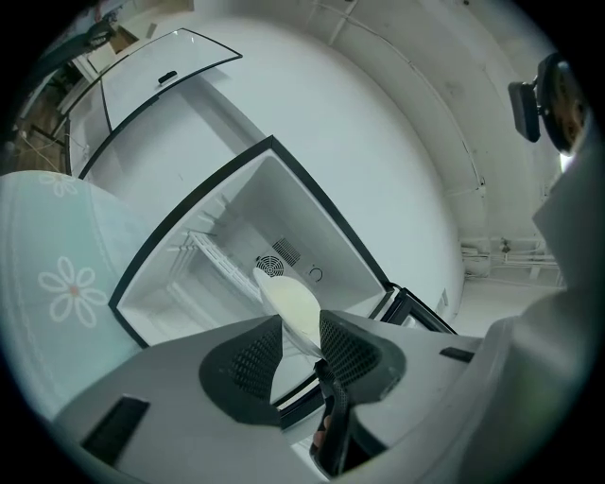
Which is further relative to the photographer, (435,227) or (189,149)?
(435,227)

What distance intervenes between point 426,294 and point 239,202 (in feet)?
5.548

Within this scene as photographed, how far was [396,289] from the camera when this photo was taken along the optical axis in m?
0.284

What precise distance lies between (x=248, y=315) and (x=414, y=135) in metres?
2.111

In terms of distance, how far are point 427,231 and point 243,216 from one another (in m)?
1.533

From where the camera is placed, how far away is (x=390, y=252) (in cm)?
92.2

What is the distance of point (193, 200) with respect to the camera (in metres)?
0.178

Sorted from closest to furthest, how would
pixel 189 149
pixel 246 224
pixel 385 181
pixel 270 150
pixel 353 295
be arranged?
pixel 270 150, pixel 353 295, pixel 246 224, pixel 189 149, pixel 385 181

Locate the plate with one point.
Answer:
(292, 305)

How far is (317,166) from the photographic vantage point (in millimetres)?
746

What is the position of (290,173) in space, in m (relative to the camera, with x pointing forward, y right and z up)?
(0.221, -0.020, 0.112)

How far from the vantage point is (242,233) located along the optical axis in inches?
15.25

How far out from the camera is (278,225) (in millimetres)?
416

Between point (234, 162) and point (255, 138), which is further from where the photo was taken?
point (255, 138)

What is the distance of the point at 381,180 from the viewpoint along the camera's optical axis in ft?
2.947

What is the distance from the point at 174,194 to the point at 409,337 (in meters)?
1.022

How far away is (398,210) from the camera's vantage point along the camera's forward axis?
3.120ft

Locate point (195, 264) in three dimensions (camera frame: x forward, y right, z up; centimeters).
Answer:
(34.5, -30.4, -6.4)
